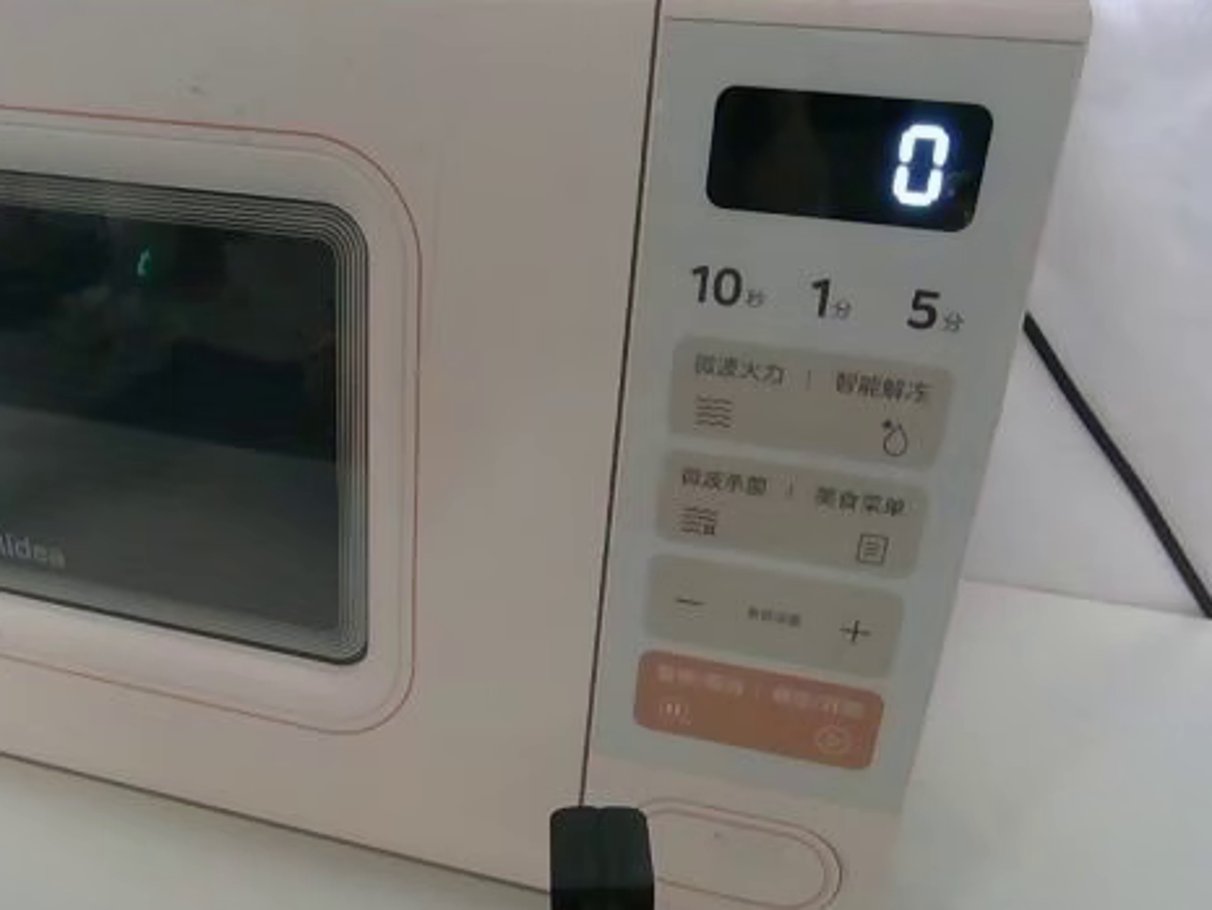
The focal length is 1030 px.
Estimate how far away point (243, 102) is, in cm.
23.1
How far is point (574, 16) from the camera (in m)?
0.207
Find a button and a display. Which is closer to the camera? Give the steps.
Button: at (712, 853), depth ≈ 27.1 cm
Display: at (811, 155), depth ≈ 20.5 cm
Compare the depths: 20.5 < 27.1
Closer to the camera: display
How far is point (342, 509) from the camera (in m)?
0.268
